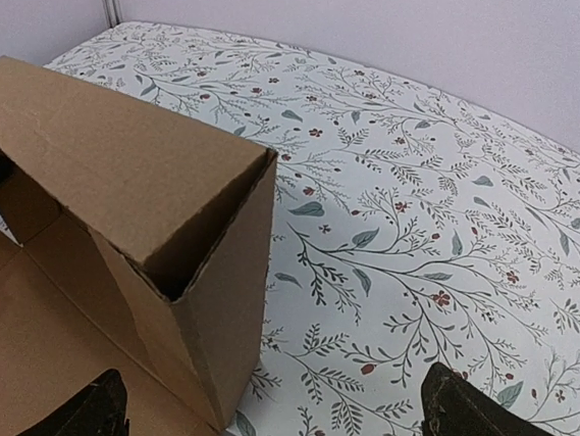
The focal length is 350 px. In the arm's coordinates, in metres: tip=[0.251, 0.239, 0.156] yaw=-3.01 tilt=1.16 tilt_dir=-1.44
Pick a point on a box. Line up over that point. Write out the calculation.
Box: pixel (136, 207)
Going straight down, the gripper lands at: (274, 433)
Error right in the image ≈ -0.038 m
Error up in the image ≈ 0.041 m
Image right, in the arm's axes = (cos(yaw), sin(yaw)) = (cos(-3.01), sin(-3.01)) = (-0.991, -0.131)
Image up, in the arm's axes = (-sin(yaw), cos(yaw)) = (0.131, -0.991)
Move = error right * image right + error up * image up = -0.038 * (-0.991, -0.131) + 0.041 * (0.131, -0.991) = (0.043, -0.036) m
Target = tip + move = (0.251, 0.239) + (0.043, -0.036) = (0.294, 0.203) m
Distance to move = sqrt(0.043^2 + (-0.036)^2) = 0.056 m
Lined up before moving (within 0.02 m)? 0.056 >= 0.02, so no
